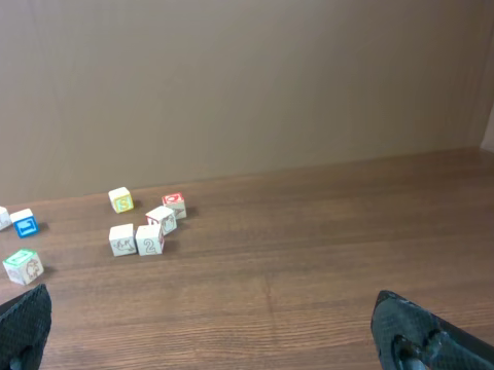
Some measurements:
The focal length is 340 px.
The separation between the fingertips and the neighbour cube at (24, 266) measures 0.394 m.
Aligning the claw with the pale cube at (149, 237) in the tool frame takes 0.082 m left and 0.171 m down.
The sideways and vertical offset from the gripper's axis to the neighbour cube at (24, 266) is 0.232 m left and 0.190 m down.
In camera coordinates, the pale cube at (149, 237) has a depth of 0.432 m.
